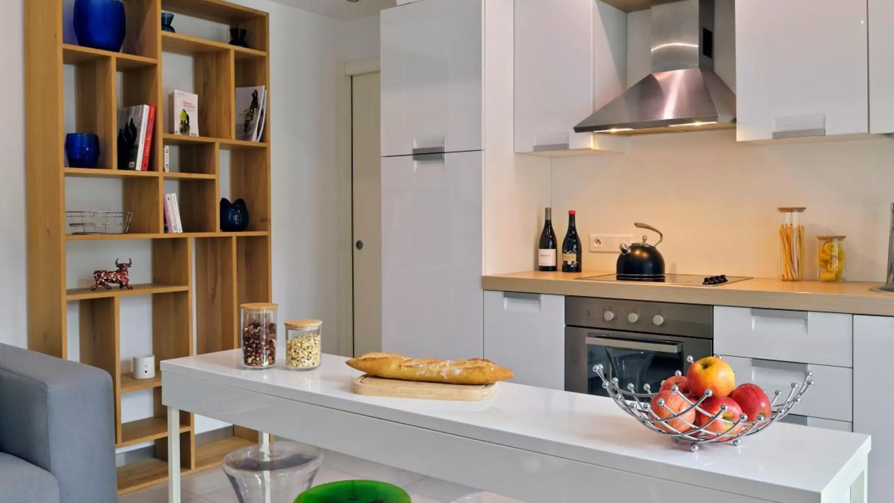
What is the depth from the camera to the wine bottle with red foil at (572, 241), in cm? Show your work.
Edges: (571, 209), (571, 272)
Real size across the line of sight ~ 29.7 cm
Apparent size = 272 - 209 = 63 px
Focal length ~ 820 px
Depth = focal length * real size / apparent size = 820 * 29.7 / 63 = 386.6 cm
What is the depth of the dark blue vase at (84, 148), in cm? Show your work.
Edges: (82, 132), (82, 167)
Real size across the line of sight ~ 15.1 cm
Apparent size = 167 - 132 = 35 px
Depth = focal length * real size / apparent size = 820 * 15.1 / 35 = 353.8 cm
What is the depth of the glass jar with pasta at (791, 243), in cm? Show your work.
Edges: (791, 207), (791, 280)
Real size across the line of sight ~ 29.6 cm
Apparent size = 280 - 207 = 73 px
Depth = focal length * real size / apparent size = 820 * 29.6 / 73 = 332.5 cm
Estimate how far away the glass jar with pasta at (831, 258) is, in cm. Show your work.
Edges: (831, 234), (831, 281)
Real size across the line of sight ~ 18.4 cm
Apparent size = 281 - 234 = 47 px
Depth = focal length * real size / apparent size = 820 * 18.4 / 47 = 321.0 cm
